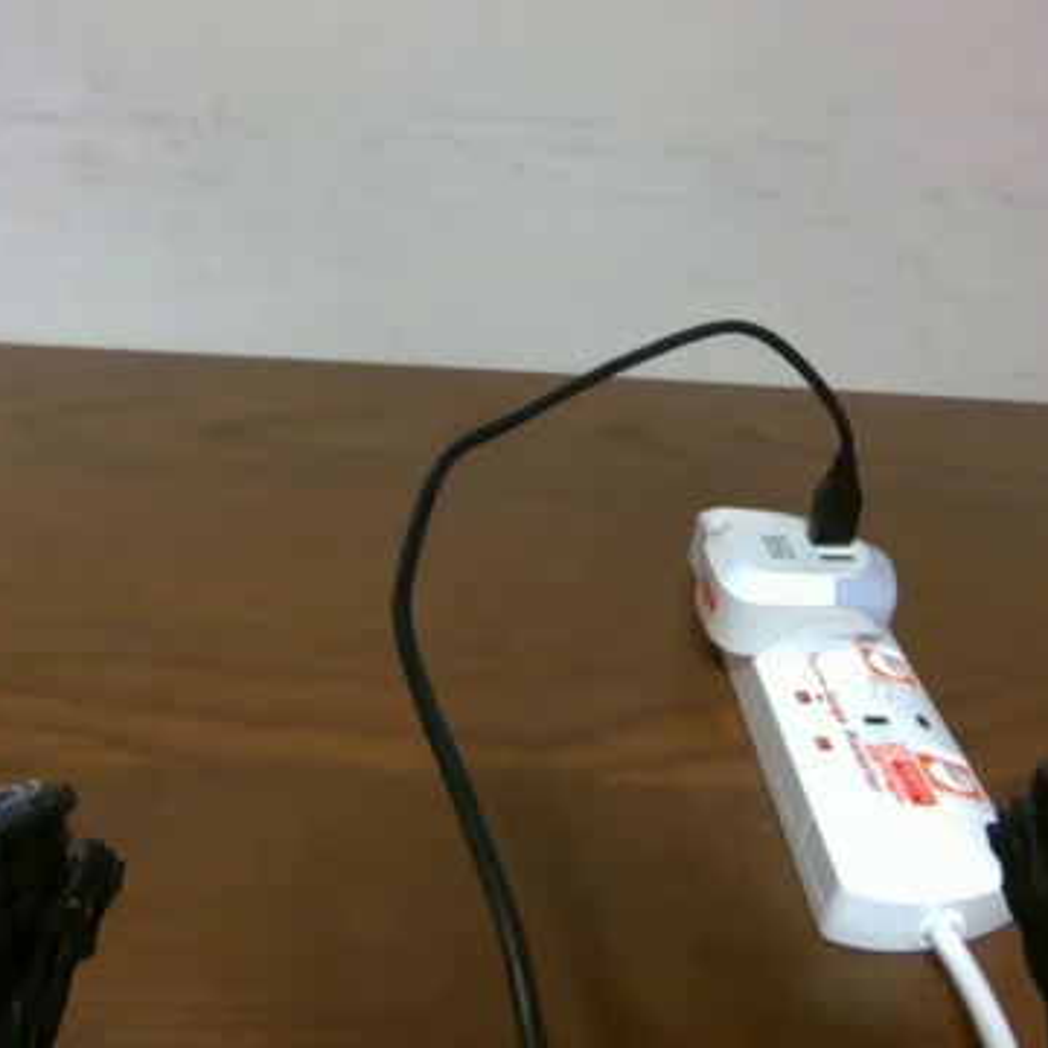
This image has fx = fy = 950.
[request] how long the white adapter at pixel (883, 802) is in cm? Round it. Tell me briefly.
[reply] Approximately 16 centimeters.
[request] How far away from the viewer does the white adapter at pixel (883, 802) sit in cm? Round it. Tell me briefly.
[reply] The camera is 29 centimeters from the white adapter at pixel (883, 802).
